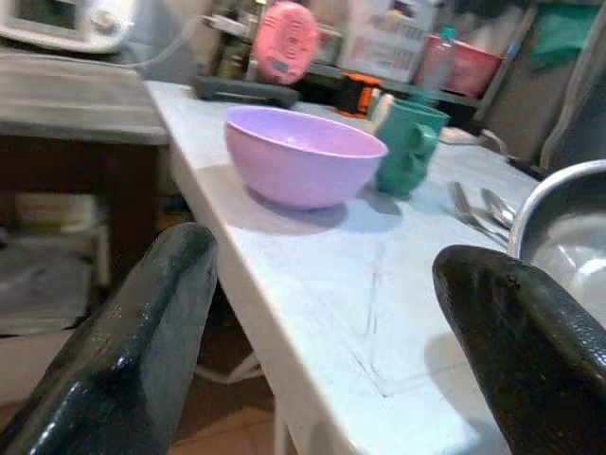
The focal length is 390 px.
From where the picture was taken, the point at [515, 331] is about 7cm away.
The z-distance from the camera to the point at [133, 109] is 50cm.
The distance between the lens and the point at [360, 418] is 17cm.
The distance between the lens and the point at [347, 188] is 31cm.
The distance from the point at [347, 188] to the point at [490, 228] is 20cm.
